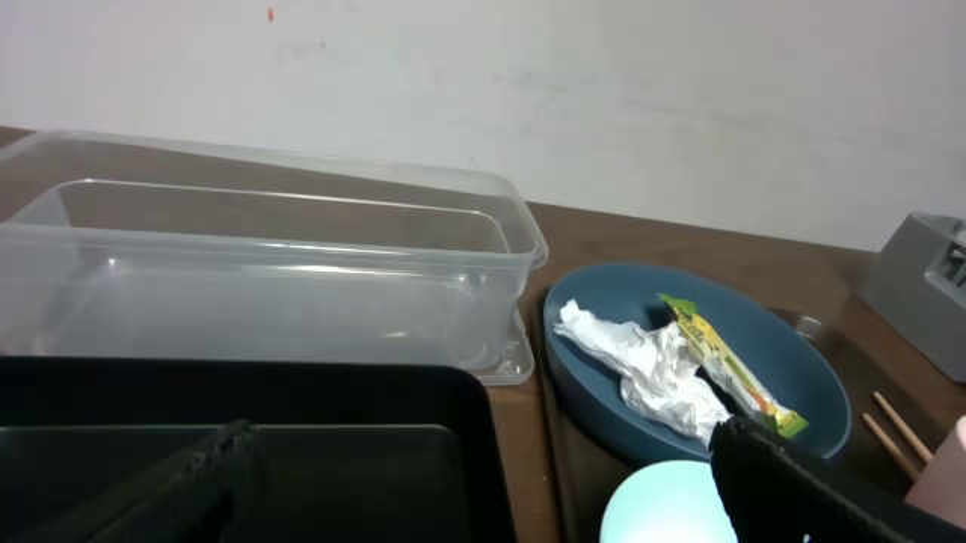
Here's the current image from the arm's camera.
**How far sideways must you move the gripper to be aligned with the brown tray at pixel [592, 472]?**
right 6.3 centimeters

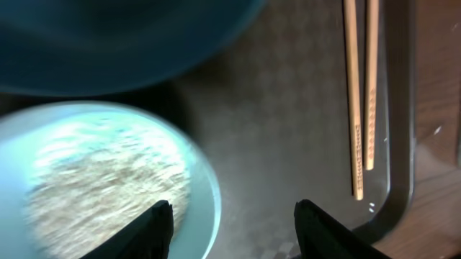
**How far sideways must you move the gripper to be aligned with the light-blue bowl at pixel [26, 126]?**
left 11.0 centimeters

